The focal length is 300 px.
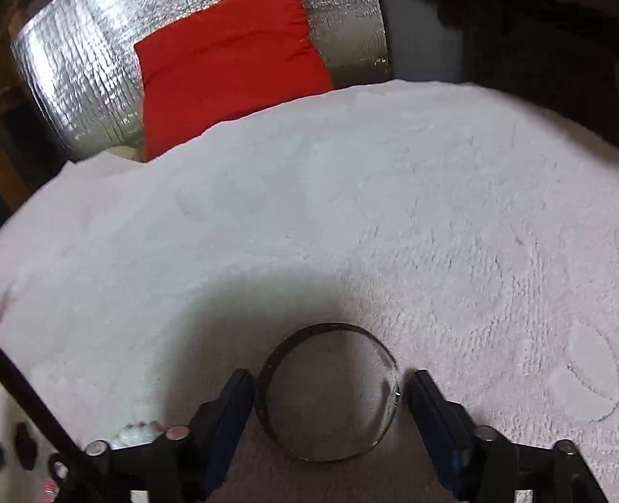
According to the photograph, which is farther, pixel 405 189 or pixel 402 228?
pixel 405 189

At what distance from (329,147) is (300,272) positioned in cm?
13.6

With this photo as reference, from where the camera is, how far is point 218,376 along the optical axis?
0.389ft

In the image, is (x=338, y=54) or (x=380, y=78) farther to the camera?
(x=380, y=78)

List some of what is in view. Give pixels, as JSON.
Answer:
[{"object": "dark bangle", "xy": [328, 394]}]

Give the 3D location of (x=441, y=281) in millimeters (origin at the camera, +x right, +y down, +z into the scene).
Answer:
(59, 12, 123)

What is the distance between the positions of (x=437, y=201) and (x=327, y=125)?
166 mm

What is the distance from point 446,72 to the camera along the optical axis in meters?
0.665

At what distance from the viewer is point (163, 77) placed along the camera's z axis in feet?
1.640

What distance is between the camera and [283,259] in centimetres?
15.7

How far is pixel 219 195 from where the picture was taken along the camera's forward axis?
0.233 metres

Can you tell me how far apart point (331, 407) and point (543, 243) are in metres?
0.135

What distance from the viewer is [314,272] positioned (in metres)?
0.145

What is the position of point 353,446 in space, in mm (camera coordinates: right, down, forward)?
(15, 68, 88)

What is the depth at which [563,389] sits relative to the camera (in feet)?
0.245

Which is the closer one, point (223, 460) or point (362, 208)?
point (223, 460)

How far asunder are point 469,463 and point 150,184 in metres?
0.381

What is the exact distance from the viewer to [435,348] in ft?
0.340
